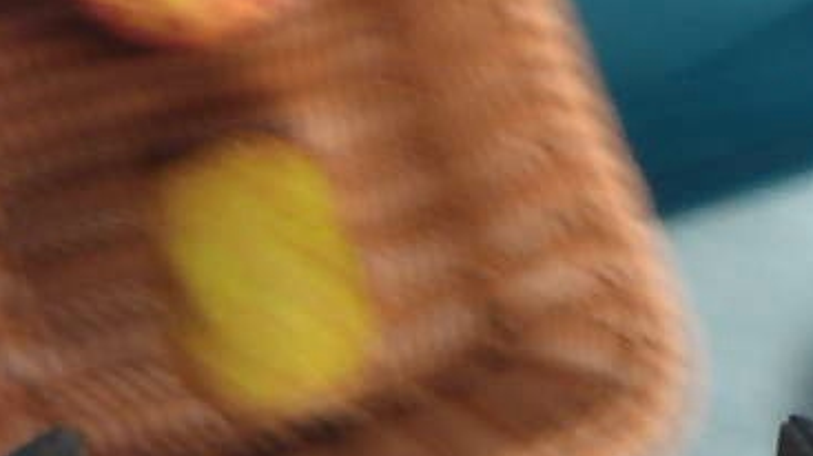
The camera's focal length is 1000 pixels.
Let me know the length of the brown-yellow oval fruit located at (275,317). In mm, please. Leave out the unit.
70
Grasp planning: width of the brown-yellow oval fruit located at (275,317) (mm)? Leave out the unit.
46
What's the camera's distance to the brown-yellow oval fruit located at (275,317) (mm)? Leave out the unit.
243
